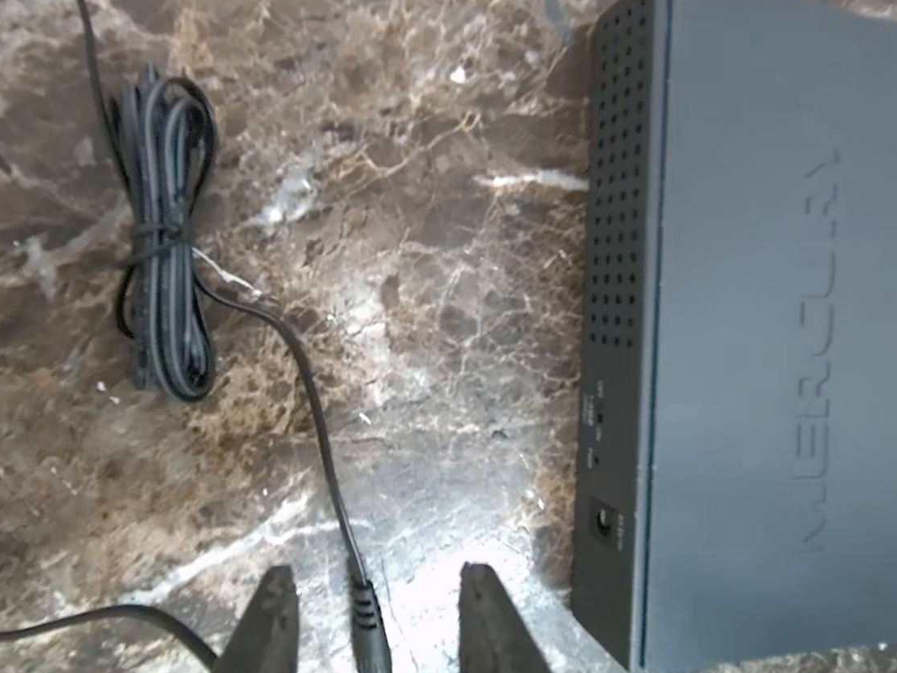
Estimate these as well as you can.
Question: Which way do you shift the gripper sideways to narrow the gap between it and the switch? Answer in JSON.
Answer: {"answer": "right"}

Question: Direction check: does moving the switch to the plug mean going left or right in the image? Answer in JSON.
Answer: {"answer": "left"}

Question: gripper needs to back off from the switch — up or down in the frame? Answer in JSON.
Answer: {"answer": "down"}

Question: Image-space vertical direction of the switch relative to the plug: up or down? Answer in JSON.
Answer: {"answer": "up"}

